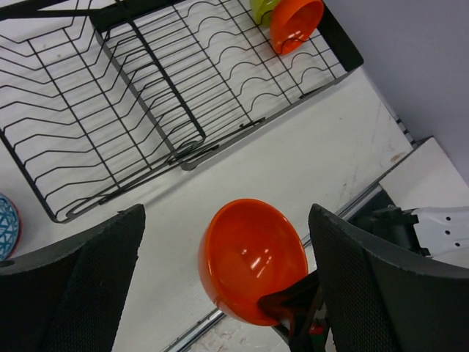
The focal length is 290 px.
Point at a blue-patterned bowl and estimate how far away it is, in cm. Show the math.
Position in the image: (10, 223)
Opposite edges: (10, 201), (10, 254)
Apparent size = 254 − 201 = 53 px
True size ≈ 6.6 cm
Depth = focal length × true size / apparent size = 290 × 6.6 / 53 = 36.1 cm
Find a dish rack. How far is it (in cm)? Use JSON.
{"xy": [106, 106], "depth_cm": 47.3}
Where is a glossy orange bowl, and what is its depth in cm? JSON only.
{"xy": [251, 252], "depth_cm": 29.9}
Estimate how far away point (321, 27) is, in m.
0.584
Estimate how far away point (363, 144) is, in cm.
59.7
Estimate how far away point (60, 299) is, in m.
0.081
